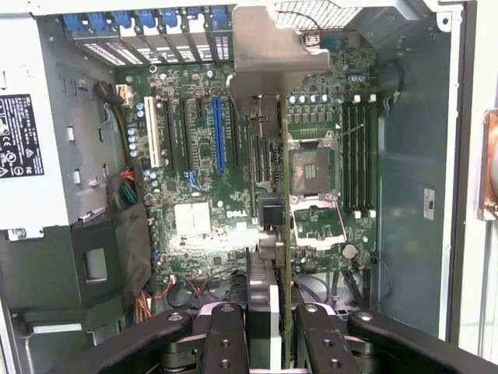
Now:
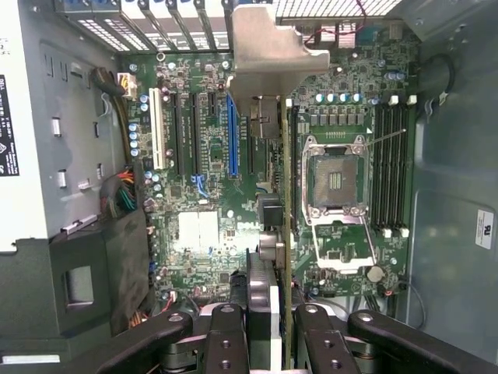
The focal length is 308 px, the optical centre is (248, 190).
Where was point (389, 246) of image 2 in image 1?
[360, 226]
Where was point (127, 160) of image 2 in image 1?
[127, 161]
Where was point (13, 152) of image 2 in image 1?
[39, 156]
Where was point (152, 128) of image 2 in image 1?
[148, 132]
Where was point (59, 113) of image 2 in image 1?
[72, 122]
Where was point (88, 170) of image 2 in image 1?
[96, 169]
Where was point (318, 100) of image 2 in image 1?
[292, 101]
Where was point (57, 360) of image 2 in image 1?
[79, 328]
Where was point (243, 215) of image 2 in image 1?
[232, 204]
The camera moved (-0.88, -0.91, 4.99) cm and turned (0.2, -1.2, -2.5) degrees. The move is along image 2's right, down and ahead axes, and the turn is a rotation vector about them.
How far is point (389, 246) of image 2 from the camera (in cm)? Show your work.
Match in image 1: (360, 226)
Lens distortion: small
Corrected for the turn = (360, 226) rotated by (-0.2, 1.2, 2.5) degrees = (366, 232)
Parallax in x = 366 - 389 = -23 px
Pixels from centre = 366 - 248 = 118 px
Depth = (focal length * move right - pixels from centre * move ahead) / parallax = (308 * (-0.88) - 118 * 4.99) / (-23) = (-271.04 - 588.82) / (-23) = -859.86 / (-23) = 37.4 cm
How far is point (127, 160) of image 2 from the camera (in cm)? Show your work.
Match in image 1: (127, 161)
Lens distortion: small
Corrected for the turn = (127, 161) rotated by (-0.2, 1.2, 2.5) degrees = (136, 157)
Parallax in x = 136 - 127 = 9 px, too small to triangulate
Depth ~ 34.5 cm
